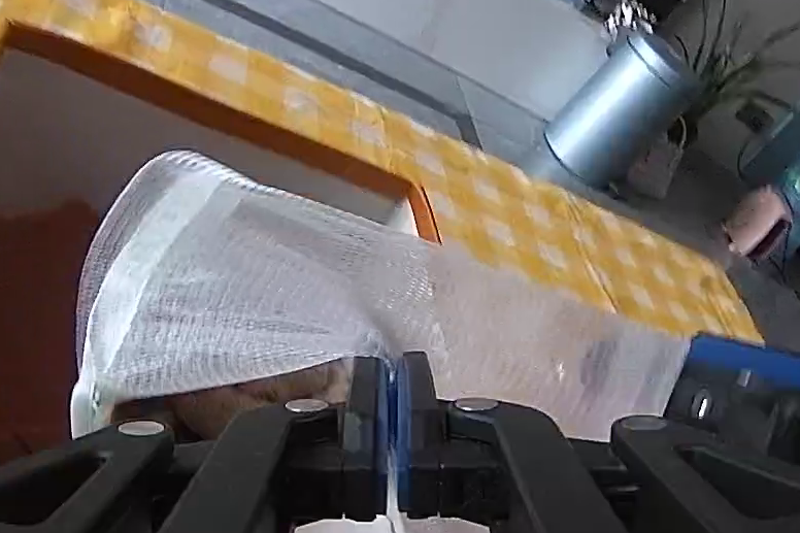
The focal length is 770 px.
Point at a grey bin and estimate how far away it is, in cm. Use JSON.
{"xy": [643, 84], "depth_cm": 186.8}
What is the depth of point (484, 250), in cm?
60.9
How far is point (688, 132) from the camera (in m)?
2.218
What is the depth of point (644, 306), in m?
0.711
